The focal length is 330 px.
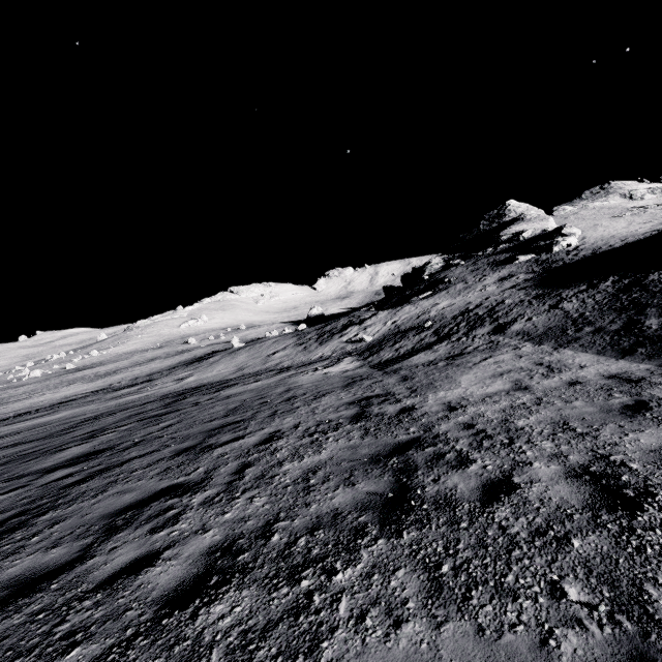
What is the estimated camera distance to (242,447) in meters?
7.11

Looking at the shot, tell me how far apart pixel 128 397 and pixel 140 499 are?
2318cm

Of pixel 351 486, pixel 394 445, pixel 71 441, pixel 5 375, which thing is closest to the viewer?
pixel 351 486

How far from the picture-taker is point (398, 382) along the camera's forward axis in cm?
1135

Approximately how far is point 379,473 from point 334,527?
1.31 meters

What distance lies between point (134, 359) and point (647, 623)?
73.1 meters

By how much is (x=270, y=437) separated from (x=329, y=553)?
14.6ft

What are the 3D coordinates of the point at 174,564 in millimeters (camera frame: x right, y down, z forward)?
(-1670, 2486, 3527)

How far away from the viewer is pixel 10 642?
286 centimetres

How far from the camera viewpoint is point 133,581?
11.0 feet

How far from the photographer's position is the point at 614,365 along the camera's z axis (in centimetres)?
902

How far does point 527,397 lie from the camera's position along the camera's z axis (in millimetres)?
7324

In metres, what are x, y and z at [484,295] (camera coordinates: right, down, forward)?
(12.29, -2.86, 26.48)

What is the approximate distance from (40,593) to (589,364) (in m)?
12.2

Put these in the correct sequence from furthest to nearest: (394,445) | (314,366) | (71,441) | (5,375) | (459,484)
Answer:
(5,375) > (314,366) > (71,441) > (394,445) > (459,484)

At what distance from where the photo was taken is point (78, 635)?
278 cm

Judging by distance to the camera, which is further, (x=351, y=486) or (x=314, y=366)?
(x=314, y=366)

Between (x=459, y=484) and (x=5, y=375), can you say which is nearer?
(x=459, y=484)

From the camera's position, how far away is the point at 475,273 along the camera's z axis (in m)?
39.6

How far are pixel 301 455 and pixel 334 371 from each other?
11.7 m

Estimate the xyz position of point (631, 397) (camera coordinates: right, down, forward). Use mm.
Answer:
(5667, 1258, 6242)

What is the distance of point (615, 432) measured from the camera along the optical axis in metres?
4.74

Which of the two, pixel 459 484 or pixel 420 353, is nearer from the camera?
pixel 459 484
